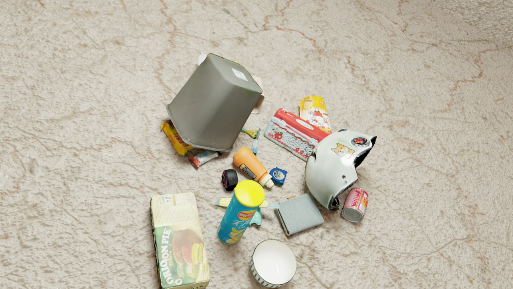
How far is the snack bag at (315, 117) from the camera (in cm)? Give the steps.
Opposite edges: (318, 95), (327, 133)
Physical size parallel to the image plane: about 14.1 cm
Size in the image = sqrt((327 - 318)^2 + (133 - 95)^2) = 39 px
Focal length: about 370 px
Depth = focal length * physical size / size in the image = 370 * 14.1 / 39 = 133.8 cm
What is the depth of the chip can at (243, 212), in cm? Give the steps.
Opposite edges: (256, 182), (220, 241)
Physical size parallel to the image plane: about 17.0 cm
Size in the image = sqrt((256 - 220)^2 + (241 - 182)^2) = 69 px
Depth = focal length * physical size / size in the image = 370 * 17.0 / 69 = 91.2 cm
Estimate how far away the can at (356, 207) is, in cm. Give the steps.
Opposite edges: (361, 188), (349, 221)
Physical size parallel to the image plane: about 10.9 cm
Size in the image = sqrt((361 - 349)^2 + (221 - 188)^2) = 35 px
Depth = focal length * physical size / size in the image = 370 * 10.9 / 35 = 115.2 cm
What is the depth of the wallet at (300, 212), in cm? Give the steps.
Opposite edges: (280, 220), (317, 207)
Physical size parallel to the image plane: about 11.5 cm
Size in the image = sqrt((317 - 280)^2 + (220 - 207)^2) = 39 px
Depth = focal length * physical size / size in the image = 370 * 11.5 / 39 = 109.1 cm
